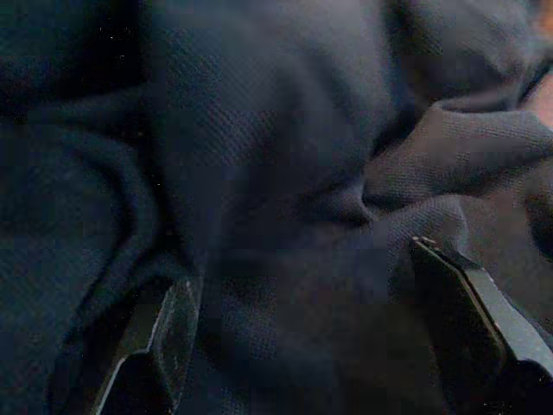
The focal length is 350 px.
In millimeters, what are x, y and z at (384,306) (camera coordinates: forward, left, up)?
(111, -34, -33)

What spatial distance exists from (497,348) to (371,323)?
0.05 metres

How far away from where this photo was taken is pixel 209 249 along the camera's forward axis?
87 mm

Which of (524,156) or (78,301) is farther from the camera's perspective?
(524,156)

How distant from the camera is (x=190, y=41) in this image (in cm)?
7.2

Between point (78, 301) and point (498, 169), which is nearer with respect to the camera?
point (78, 301)

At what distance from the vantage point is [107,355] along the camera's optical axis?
7.0 centimetres

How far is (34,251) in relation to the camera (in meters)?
0.06

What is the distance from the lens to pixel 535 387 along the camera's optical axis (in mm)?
63

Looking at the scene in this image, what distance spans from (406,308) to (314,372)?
0.110ft

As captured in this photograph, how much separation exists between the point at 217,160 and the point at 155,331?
39mm

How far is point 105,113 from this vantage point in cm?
7.8

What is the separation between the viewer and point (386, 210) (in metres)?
0.11

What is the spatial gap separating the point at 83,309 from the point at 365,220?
3.29 inches

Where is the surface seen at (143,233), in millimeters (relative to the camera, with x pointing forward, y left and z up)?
(79, 30, -7)

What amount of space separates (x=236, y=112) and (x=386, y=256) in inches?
2.56

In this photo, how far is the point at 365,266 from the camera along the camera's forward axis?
111 mm

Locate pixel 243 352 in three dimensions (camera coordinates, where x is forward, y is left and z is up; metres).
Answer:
(0.102, 0.010, -0.044)

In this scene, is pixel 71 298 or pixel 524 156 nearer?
pixel 71 298

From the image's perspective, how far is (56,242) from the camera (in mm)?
66

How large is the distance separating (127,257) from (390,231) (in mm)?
74
